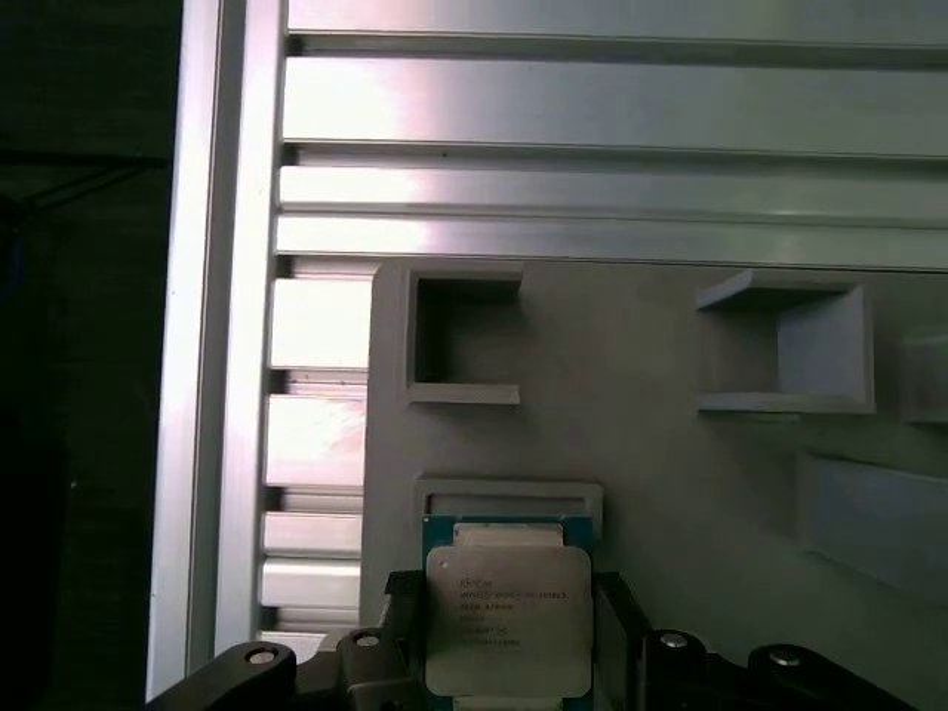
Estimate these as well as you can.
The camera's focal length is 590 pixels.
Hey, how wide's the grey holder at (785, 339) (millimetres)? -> Around 50mm
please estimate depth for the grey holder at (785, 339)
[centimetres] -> Around 18.9cm
